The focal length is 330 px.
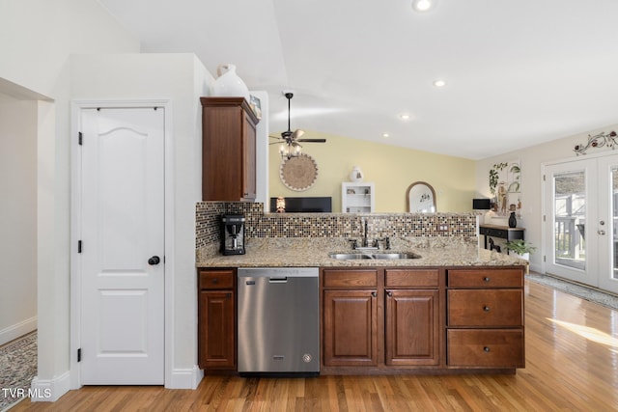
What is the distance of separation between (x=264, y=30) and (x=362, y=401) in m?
3.11

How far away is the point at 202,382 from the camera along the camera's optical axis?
7.73 ft

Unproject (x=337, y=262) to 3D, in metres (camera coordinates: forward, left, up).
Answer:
(2.34, -0.20, -0.41)

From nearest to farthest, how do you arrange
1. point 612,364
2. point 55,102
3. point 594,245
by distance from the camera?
point 55,102, point 612,364, point 594,245

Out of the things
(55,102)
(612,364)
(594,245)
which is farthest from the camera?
(594,245)

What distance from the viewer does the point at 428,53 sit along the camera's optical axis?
3.06 meters

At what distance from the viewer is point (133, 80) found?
90.6 inches

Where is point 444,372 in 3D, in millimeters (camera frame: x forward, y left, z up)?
(2414, -1006, -1238)

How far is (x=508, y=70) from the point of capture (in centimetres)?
323

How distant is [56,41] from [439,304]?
3189 mm

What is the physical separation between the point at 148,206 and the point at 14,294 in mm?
2091

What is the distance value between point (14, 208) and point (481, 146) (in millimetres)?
7157

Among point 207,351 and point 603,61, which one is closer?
point 207,351

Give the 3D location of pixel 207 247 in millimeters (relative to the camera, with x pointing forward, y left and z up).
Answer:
(2510, 785, -320)

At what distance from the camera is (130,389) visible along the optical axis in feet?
7.41

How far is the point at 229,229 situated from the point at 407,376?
1779mm

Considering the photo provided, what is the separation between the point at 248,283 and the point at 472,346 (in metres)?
1.68

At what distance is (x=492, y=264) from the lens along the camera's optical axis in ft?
7.67

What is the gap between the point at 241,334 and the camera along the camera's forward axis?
92.4 inches

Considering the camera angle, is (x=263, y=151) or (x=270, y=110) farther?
(x=270, y=110)

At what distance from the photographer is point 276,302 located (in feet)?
7.70

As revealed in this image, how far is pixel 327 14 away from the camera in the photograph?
2674 millimetres

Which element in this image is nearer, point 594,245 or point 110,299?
point 110,299
